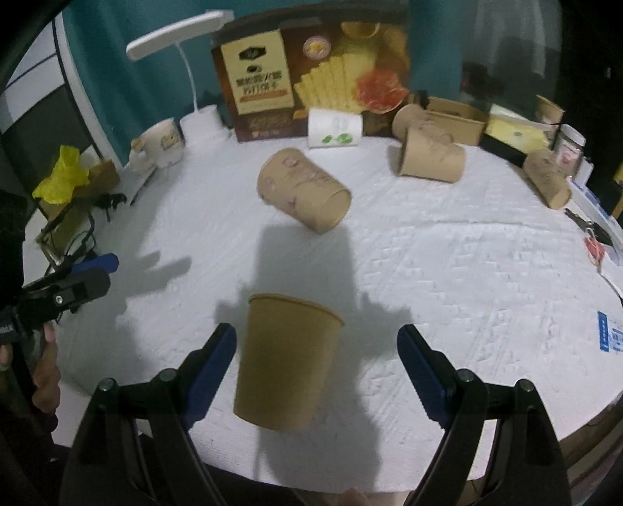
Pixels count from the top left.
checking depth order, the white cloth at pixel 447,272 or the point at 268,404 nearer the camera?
point at 268,404
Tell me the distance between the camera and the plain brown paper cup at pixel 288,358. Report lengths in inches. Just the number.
4.6
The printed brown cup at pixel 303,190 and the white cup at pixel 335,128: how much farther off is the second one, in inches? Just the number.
4.1
